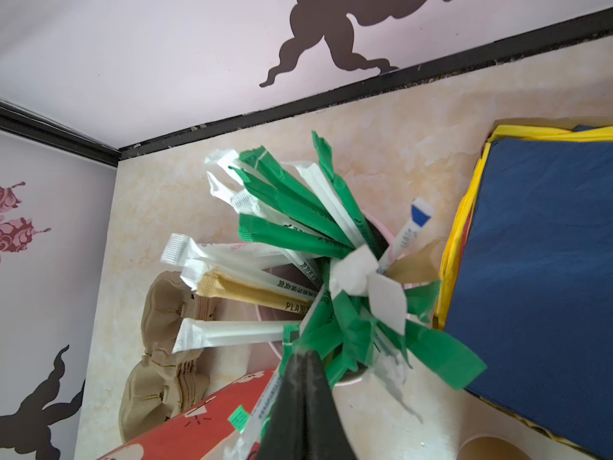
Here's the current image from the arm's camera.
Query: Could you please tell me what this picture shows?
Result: It shows a cup full of paper-wrapped sticks or straws, mostly green and white, on a beige marbled surface with other items around it.
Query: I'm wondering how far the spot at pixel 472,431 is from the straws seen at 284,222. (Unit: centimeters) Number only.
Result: 26.2
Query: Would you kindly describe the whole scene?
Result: A round container packed with green, white and tan wrapped sticks stands on a beige marbled surface near a corner. To its right is a dark blue item with a yellow edge, and to its left are a brown molded piece and a red item with a pale pattern. The pale walls behind have dark decorative shapes on them, and a dark gripper reaches in from the bottom.
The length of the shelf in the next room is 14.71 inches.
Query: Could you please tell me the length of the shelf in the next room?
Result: 14.71 inches
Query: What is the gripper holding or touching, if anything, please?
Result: It's unclear; possibly a wrapped stick.
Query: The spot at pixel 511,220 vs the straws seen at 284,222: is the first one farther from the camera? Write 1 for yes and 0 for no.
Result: 1
